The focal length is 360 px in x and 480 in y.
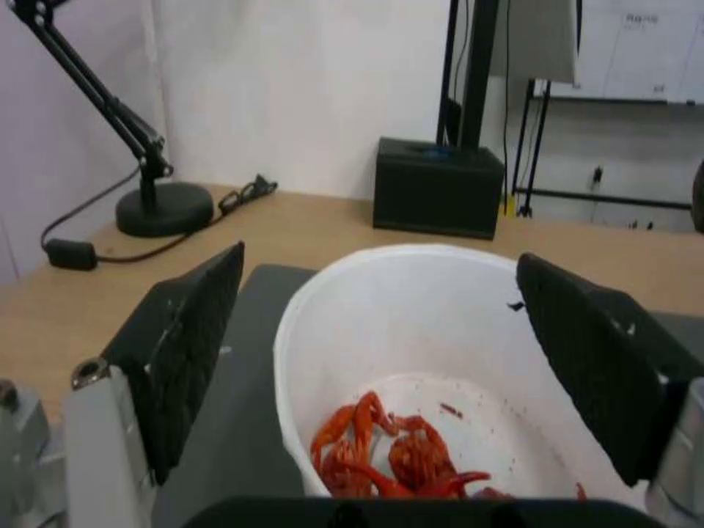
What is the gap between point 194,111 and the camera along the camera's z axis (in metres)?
0.711

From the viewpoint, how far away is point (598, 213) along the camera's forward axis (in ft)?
8.987

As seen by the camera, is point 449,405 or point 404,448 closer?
point 404,448

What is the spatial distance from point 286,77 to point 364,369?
518mm

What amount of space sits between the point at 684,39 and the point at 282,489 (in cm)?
317.2

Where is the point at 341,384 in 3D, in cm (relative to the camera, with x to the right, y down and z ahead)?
(-0.8, 7.1, 27.8)

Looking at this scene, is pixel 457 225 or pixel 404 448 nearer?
pixel 404 448

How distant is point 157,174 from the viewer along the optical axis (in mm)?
571

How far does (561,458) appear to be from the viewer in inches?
10.08

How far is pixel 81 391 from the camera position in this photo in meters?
0.069

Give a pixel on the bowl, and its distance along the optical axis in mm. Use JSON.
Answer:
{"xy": [411, 330], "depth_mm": 311}

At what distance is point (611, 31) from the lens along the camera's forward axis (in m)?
2.265

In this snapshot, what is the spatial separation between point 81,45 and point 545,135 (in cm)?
277.0

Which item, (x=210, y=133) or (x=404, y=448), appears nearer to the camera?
(x=404, y=448)

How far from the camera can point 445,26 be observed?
0.616m

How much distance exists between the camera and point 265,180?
70.5 centimetres

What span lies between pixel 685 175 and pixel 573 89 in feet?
3.480

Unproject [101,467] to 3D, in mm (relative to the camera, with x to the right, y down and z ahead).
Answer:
(-42, 26, 59)
